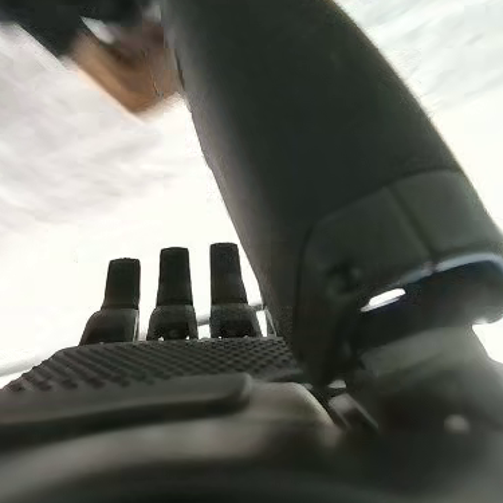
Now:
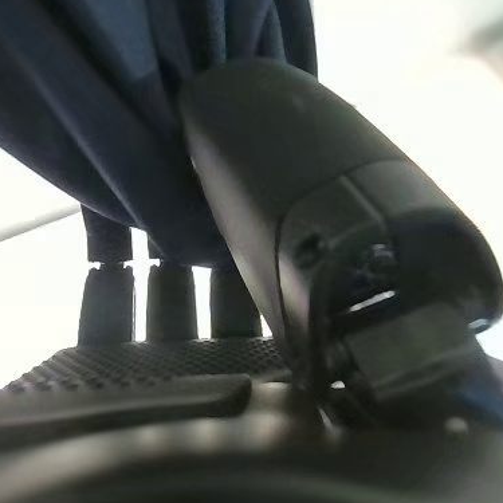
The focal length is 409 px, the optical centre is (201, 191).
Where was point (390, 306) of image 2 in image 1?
on the gripper
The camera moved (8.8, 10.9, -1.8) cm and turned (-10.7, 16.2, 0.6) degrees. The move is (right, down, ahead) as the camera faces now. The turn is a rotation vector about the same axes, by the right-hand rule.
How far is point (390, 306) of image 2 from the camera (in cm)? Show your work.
Same point in image 1: it moves with the camera, so can't triangulate
Estimated depth ≈ 5.1 cm
